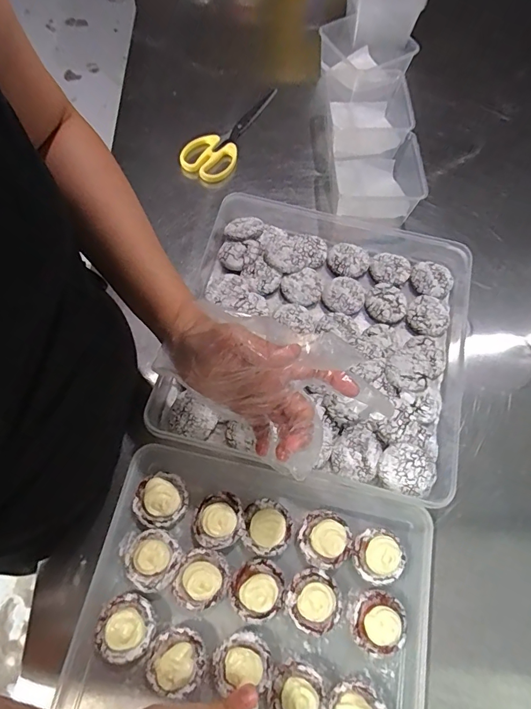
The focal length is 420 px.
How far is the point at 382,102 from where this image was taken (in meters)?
0.610

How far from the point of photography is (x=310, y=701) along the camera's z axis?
1.087 ft

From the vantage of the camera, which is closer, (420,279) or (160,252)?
(160,252)

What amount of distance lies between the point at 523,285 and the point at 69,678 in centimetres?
63.1

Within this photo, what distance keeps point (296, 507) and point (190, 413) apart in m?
0.138

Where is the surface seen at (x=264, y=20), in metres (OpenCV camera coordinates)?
(-0.002, -0.659, 0.837)

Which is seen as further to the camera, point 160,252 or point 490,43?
point 490,43

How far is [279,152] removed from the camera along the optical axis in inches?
23.43

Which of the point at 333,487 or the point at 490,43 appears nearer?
the point at 333,487

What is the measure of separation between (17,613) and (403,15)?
56.48 inches

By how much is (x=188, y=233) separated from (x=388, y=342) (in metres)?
0.279

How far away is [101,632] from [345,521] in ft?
0.752

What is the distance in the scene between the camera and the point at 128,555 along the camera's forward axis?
1.257 feet

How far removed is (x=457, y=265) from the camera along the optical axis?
1.639 feet

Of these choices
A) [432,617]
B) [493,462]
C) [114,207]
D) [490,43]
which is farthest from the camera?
[490,43]

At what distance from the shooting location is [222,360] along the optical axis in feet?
0.969

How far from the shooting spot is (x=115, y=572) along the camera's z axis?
37.9 centimetres

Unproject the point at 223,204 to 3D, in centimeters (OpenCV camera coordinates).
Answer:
(-5.1, -18.1, 51.2)

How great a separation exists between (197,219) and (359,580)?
0.443 metres

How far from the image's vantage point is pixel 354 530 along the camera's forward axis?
0.397 meters

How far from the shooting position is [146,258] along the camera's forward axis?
1.080 feet

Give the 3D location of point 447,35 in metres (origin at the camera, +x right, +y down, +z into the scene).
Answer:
(0.392, -0.686, 0.911)

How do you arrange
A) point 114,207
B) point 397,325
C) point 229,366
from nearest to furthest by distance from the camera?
point 229,366
point 114,207
point 397,325
